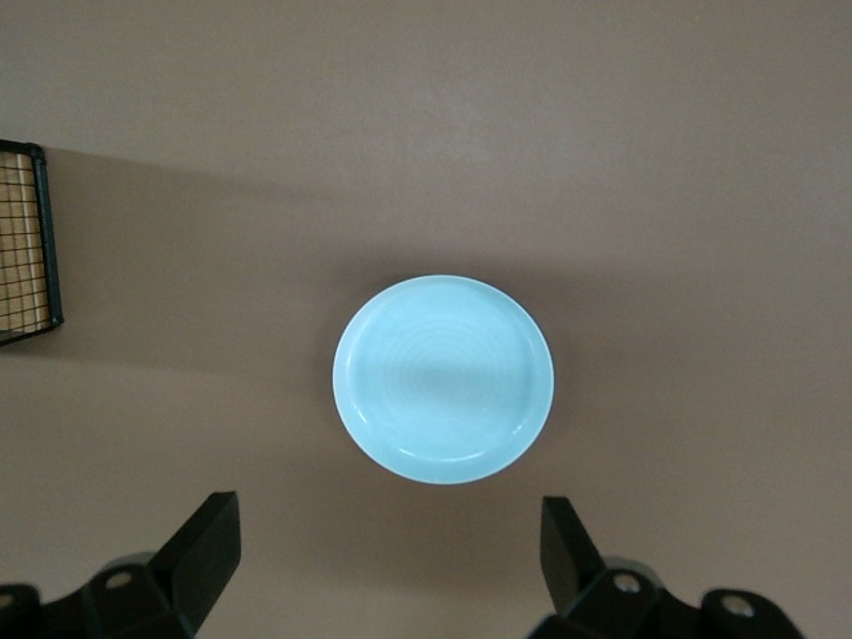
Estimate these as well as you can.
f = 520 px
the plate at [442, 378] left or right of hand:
right
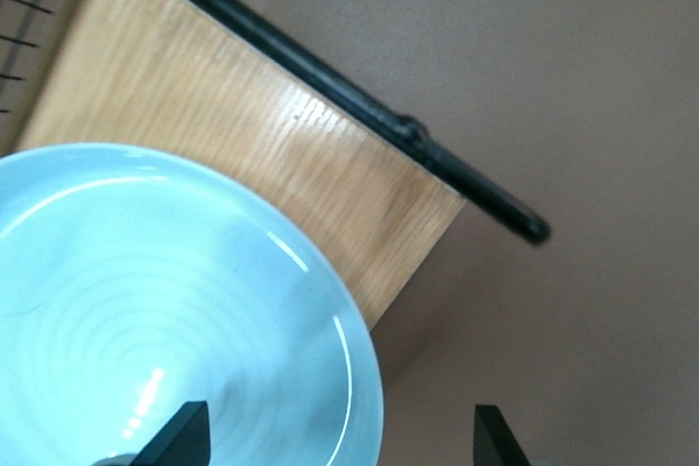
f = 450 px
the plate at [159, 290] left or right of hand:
left
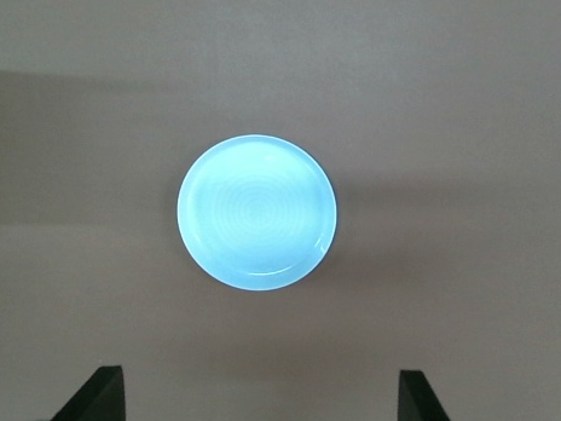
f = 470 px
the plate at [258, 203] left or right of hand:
left
